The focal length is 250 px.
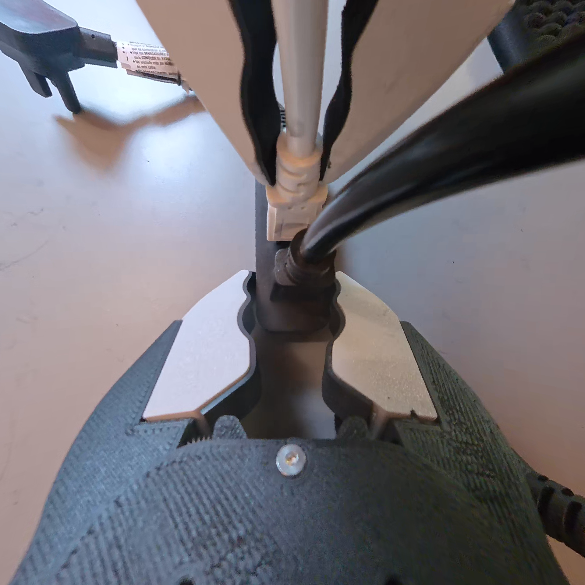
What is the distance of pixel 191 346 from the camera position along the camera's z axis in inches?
3.18

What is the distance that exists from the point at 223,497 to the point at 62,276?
155mm

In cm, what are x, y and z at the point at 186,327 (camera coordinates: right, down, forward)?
(-3.8, 1.3, 8.9)

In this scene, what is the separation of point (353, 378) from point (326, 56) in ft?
0.788

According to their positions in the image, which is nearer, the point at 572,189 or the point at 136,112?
the point at 136,112

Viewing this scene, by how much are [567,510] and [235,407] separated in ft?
0.383

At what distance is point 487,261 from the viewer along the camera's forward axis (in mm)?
169

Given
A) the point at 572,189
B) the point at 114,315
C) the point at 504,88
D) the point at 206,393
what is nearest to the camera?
the point at 504,88

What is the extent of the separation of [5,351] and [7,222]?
0.073 meters

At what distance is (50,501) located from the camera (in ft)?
0.155

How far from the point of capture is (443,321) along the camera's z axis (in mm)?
156

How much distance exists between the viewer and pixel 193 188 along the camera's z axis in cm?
15.6

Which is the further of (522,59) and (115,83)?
(522,59)

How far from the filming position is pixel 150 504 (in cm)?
4.4

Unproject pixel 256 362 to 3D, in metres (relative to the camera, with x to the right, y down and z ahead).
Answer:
(-0.012, 0.023, 0.079)

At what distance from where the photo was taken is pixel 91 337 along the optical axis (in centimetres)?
13.2

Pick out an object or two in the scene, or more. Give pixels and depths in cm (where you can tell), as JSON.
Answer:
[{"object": "white plug", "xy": [292, 215], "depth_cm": 9.8}, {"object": "table", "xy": [126, 253], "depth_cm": 14.4}, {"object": "loose black plug", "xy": [41, 47], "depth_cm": 12.2}, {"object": "black power strip", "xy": [286, 316], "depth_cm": 11.9}, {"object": "white cord", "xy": [300, 79]}]

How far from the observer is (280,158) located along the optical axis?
0.240 ft
